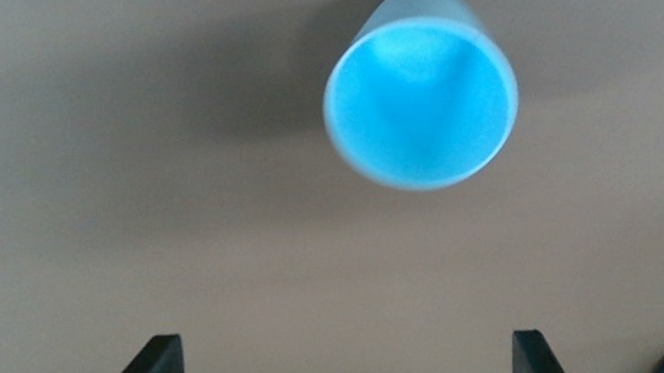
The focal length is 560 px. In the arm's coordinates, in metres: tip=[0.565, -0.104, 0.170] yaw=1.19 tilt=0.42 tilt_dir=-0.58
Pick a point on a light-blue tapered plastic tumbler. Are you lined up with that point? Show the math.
Light-blue tapered plastic tumbler: at (420, 107)
Spot straight below the gripper: (378, 161)
Error right in the image ≈ 0.017 m
Error up in the image ≈ -0.005 m, ignoring height (the point only appears above the landing spot because of the viewpoint)
Image right, in the arm's axes = (cos(yaw), sin(yaw)) = (cos(1.19), sin(1.19)) = (0.372, 0.928)
Image up, in the arm's axes = (-sin(yaw), cos(yaw)) = (-0.928, 0.372)
Move = error right × image right + error up × image up = 0.017 × (0.372, 0.928) + (-0.005) × (-0.928, 0.372) = (0.011, 0.014) m
Target = tip + move = (0.565, -0.104) + (0.011, 0.014) = (0.576, -0.090) m
Distance to move = √(0.011² + 0.014²) = 0.018 m
Lined up (within 0.02 m)? 0.018 < 0.02, so yes
